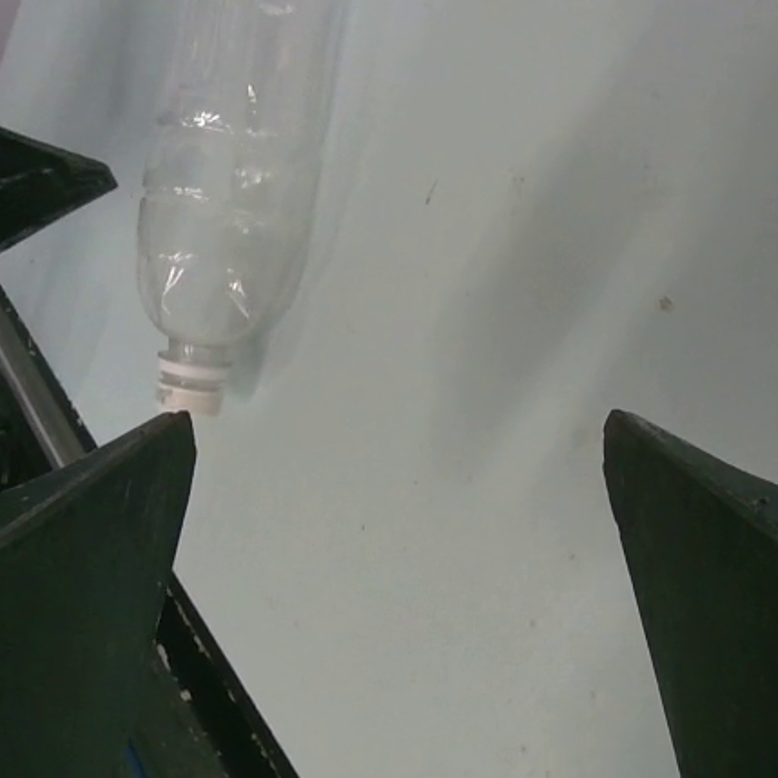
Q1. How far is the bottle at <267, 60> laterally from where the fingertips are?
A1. Around 67 millimetres to the left.

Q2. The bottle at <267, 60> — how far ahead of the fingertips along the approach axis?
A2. 257 millimetres forward.

